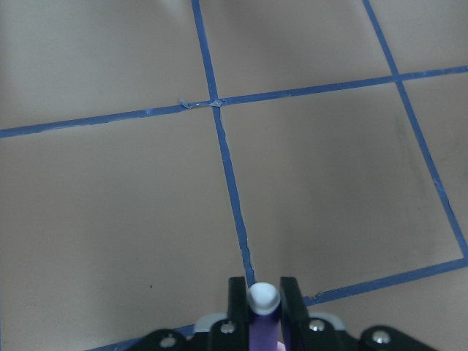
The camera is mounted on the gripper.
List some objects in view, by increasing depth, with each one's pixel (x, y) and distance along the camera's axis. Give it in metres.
blue tape: [417, 274]; 0.366 m
blue tape: [224, 151]; 0.387 m

